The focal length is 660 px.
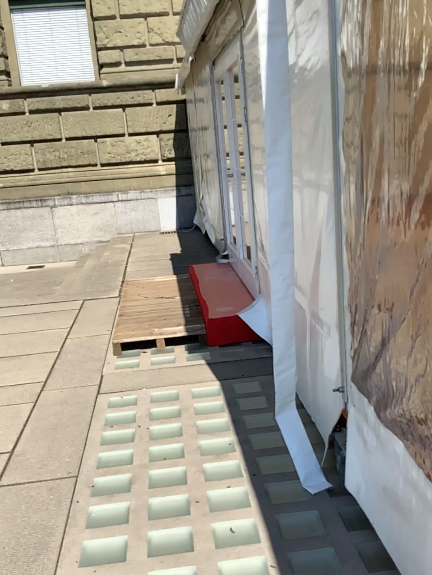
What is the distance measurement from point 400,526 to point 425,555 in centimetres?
28

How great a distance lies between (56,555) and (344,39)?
2.32m

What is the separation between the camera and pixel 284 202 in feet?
9.58

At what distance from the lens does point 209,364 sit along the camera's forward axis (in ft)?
15.7

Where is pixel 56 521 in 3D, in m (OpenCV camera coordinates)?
(-0.70, 1.02, 2.86)

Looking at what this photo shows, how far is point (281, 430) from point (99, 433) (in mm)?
1188

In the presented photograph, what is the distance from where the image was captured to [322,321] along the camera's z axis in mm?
2911

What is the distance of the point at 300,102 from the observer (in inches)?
122

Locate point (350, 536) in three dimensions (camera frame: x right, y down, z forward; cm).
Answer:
(53, 99, 257)

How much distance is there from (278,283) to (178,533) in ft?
3.78

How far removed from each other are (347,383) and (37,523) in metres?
1.48

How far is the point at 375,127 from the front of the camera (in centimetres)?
255

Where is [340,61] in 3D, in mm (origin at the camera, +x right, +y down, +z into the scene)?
(487, -879, 2619)

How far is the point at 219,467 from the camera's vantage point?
3.21 m

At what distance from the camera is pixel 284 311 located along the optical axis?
2.98 m

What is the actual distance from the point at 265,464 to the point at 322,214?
1.24 metres

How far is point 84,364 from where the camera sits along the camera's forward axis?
4982mm

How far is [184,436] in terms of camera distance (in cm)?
361
